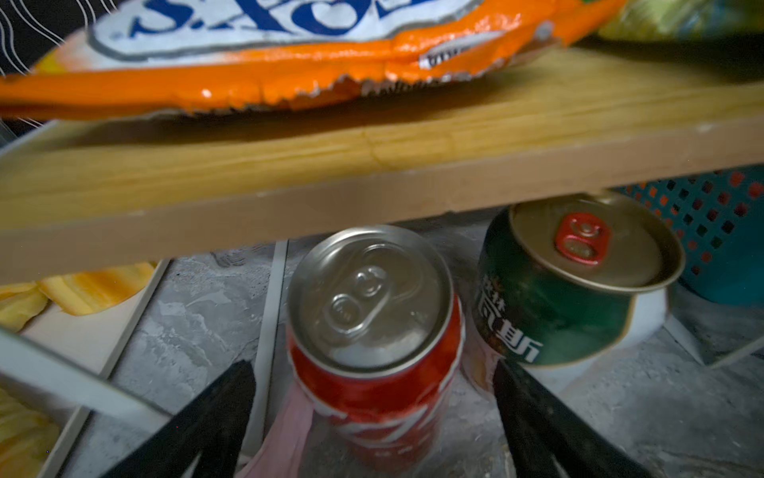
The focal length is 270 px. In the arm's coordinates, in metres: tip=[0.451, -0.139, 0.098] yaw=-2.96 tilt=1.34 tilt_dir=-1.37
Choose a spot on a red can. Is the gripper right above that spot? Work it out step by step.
Red can: at (368, 298)
Where the gripper would land: (373, 378)
Gap right in the image ≈ 0.000 m
Gap up in the image ≈ 0.011 m
Image right, in the arm's axes = (cos(yaw), sin(yaw)) = (cos(-2.96), sin(-2.96)) = (-0.984, -0.181)
Image up, in the arm's axes = (-sin(yaw), cos(yaw)) = (0.181, -0.984)
Move = gap right × image right + gap up × image up = 0.000 × (-0.984, -0.181) + 0.011 × (0.181, -0.984) = (0.002, -0.011) m
Target = tip + move = (0.451, -0.139) + (0.002, -0.011) = (0.453, -0.150) m
Length of the move = √(0.002² + (-0.011)²) = 0.011 m
Lined up (within 0.02 m)? 0.011 < 0.02, so yes
